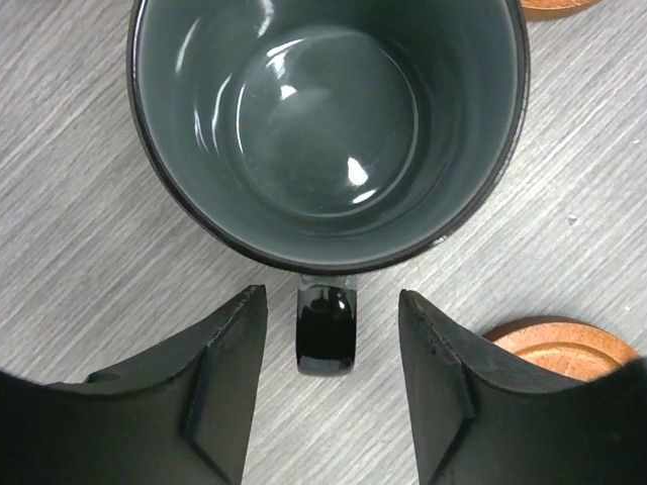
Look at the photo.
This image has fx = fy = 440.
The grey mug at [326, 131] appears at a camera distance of 18 cm.
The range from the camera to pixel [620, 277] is 20 cm.
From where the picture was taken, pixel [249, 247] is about 10 cm away.
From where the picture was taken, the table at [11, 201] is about 19 cm away.
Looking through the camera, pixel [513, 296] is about 20 cm away.
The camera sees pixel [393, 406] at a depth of 20 cm.
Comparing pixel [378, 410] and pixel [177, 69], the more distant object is pixel [378, 410].
